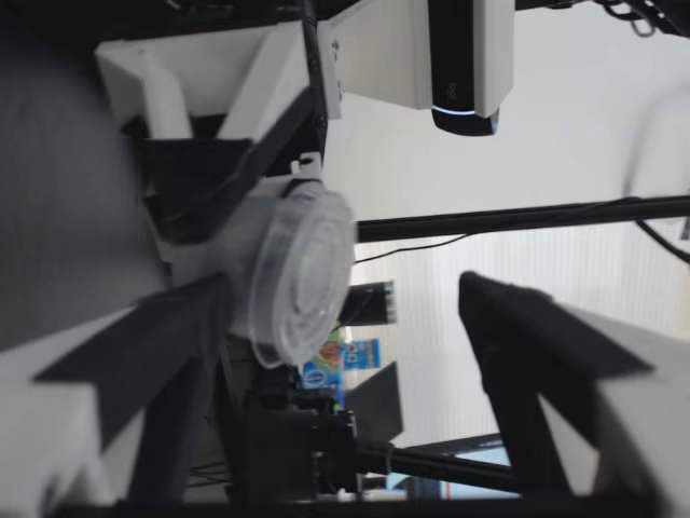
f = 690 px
How far is the surface at (261, 121) from me, looking through this camera? -> That's 7 in.
What is the true 3D distance from the surface at (261, 121) to the surface at (235, 54)? -> Straight line: 2 in.
What's the range from the camera to the surface at (242, 124)? -> 7 in, roughly.
